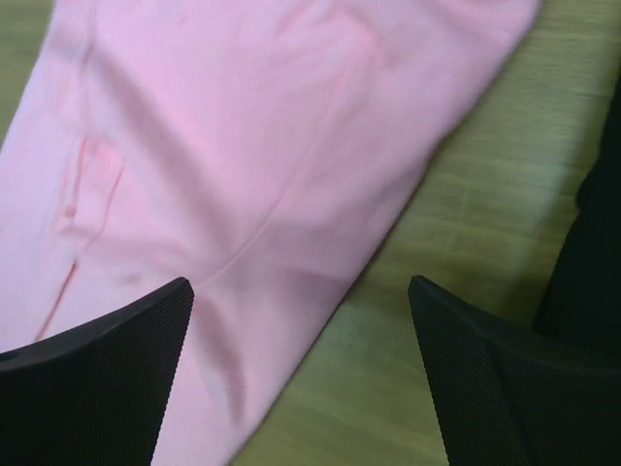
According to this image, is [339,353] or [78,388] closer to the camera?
[78,388]

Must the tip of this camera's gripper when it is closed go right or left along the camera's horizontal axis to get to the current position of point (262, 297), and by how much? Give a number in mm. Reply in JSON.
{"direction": "left", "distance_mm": 21}

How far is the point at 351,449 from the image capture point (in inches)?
7.65

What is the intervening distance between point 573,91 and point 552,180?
3.4 centimetres

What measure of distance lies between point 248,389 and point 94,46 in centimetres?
21.6

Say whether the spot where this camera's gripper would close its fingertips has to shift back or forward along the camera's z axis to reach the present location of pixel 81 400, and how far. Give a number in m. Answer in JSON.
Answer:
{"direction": "back", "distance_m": 0.068}

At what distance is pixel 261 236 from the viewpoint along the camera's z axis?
20.0 centimetres

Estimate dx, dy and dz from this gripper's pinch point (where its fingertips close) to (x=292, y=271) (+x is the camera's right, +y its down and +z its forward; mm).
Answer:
(-5, -1, 47)

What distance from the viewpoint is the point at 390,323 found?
0.592ft

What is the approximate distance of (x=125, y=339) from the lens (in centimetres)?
9.9

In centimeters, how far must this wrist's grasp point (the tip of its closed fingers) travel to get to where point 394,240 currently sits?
5.3

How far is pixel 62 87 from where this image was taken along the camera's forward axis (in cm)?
23.7

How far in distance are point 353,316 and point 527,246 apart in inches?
3.24

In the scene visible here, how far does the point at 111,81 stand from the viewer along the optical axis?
22.3 cm

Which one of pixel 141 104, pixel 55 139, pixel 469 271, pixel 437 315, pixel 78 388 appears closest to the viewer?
pixel 78 388

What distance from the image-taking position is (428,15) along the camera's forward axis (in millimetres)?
161

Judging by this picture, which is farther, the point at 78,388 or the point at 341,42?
the point at 341,42

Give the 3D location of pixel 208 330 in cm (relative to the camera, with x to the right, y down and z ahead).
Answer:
(-5.9, 5.4, 21.8)

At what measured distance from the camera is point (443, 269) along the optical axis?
0.169 meters

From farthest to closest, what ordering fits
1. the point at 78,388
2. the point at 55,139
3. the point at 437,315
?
the point at 55,139 > the point at 437,315 > the point at 78,388

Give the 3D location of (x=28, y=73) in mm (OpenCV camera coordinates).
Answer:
(-191, -109, 255)

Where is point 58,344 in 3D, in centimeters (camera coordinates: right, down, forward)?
(-5.7, 2.4, 8.5)

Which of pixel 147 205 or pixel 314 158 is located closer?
pixel 314 158

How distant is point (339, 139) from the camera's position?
0.180 metres

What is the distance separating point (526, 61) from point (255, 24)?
0.124m

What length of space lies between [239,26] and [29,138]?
171 millimetres
